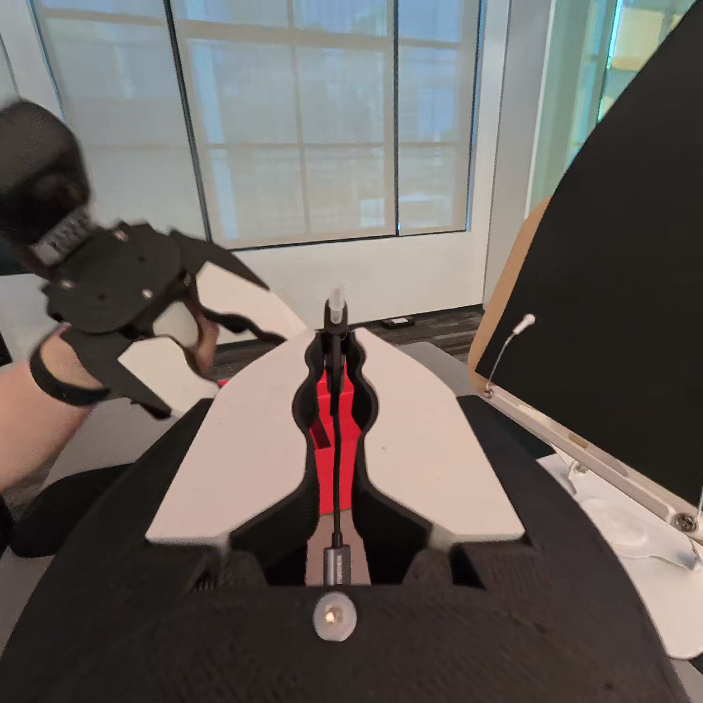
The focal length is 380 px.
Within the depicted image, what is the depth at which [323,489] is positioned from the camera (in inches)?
16.80

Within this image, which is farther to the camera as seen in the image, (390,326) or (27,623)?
(390,326)

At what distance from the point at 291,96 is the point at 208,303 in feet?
10.04

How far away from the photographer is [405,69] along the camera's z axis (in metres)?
2.89

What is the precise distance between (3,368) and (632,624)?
3268 mm

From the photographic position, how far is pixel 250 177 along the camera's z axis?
8.999ft

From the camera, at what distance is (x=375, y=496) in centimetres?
7.1

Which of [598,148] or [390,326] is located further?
[390,326]

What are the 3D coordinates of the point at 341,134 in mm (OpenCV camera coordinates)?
(-87, -1651, 2875)

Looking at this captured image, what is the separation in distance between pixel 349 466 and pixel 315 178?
9.521 ft

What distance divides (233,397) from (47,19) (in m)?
3.23

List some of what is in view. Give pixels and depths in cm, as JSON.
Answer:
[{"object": "grey barrel", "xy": [337, 563], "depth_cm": 16.4}]

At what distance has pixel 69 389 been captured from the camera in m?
0.28

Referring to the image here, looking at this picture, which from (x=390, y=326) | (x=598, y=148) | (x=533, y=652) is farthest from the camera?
(x=390, y=326)

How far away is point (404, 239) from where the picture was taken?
3.26m

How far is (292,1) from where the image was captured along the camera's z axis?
249.7 cm

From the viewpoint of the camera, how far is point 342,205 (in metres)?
3.05

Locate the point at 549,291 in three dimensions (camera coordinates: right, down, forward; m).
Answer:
(0.203, -0.062, 0.394)
